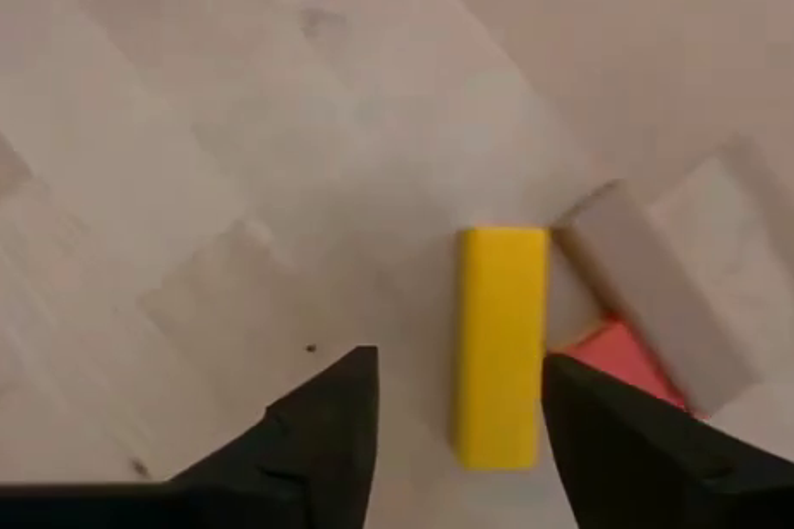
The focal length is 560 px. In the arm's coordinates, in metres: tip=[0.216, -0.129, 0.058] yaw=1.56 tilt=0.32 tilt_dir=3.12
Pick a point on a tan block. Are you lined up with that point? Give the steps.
Tan block: at (653, 296)
Spot straight below the gripper: (444, 323)
Error right in the picture ≈ 0.061 m
Error up in the picture ≈ 0.010 m
Picture right, in the arm's axes = (cos(yaw), sin(yaw)) = (cos(1.56), sin(1.56)) = (0.011, 1.000)
Picture up, in the arm's axes = (-sin(yaw), cos(yaw)) = (-1.000, 0.011)
Move = error right × picture right + error up × picture up = 0.061 × (0.011, 1.000) + 0.010 × (-1.000, 0.011) = (-0.009, 0.061) m
New position = tip + move = (0.216, -0.129) + (-0.009, 0.061) = (0.207, -0.068) m
Distance to move = √((-0.009)² + 0.061²) = 0.062 m
Lined up (within 0.02 m)? 0.062 ≥ 0.02, so no
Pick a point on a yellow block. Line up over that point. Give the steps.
Yellow block: at (500, 340)
Spot straight below the gripper: (444, 323)
Error right in the picture ≈ 0.015 m
Error up in the picture ≈ -0.004 m
Picture right, in the arm's axes = (cos(yaw), sin(yaw)) = (cos(1.56), sin(1.56)) = (0.011, 1.000)
Picture up, in the arm's axes = (-sin(yaw), cos(yaw)) = (-1.000, 0.011)
Move = error right × picture right + error up × picture up = 0.015 × (0.011, 1.000) + (-0.004) × (-1.000, 0.011) = (0.004, 0.015) m
New position = tip + move = (0.216, -0.129) + (0.004, 0.015) = (0.220, -0.114) m
Distance to move = √(0.004² + 0.015²) = 0.016 m
Lined up before moving (within 0.02 m)? 0.016 < 0.02, so yes
